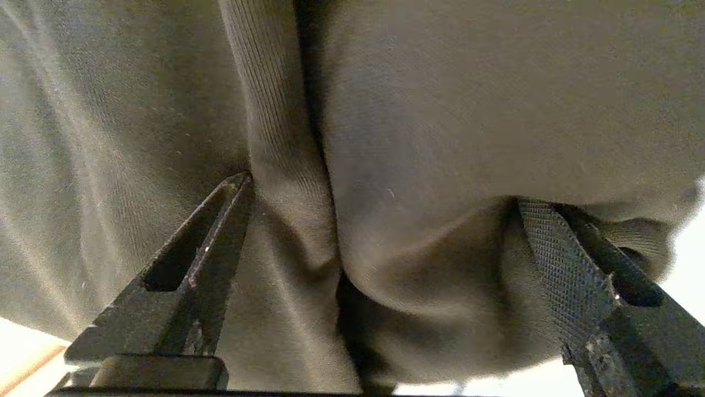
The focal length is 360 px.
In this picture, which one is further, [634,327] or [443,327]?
[443,327]

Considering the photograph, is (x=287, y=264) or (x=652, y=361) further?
(x=287, y=264)

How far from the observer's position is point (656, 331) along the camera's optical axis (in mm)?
63

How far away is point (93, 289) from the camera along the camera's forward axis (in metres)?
0.13

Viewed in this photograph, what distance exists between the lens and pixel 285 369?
130mm

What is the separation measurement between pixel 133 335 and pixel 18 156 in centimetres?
9.2

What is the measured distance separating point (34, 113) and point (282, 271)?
88 millimetres

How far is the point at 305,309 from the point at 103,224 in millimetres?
72

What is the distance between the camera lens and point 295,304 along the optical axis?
119 millimetres

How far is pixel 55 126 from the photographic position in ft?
0.35

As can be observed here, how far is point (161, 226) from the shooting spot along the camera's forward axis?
0.366 feet

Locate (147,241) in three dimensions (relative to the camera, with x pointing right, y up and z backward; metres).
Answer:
(-0.066, -0.014, -0.114)

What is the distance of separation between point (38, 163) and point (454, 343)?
0.477 feet

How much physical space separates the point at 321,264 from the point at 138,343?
6.1cm

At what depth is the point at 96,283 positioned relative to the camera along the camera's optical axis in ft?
0.41

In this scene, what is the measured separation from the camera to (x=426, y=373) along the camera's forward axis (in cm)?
12.3

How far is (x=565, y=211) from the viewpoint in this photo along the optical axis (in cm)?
8.8

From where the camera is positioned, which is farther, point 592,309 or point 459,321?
point 459,321

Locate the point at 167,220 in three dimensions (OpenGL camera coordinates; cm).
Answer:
(-5.8, -0.6, -11.1)

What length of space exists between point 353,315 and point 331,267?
0.02 m

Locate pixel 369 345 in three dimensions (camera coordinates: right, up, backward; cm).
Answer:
(0.6, -5.3, -12.8)
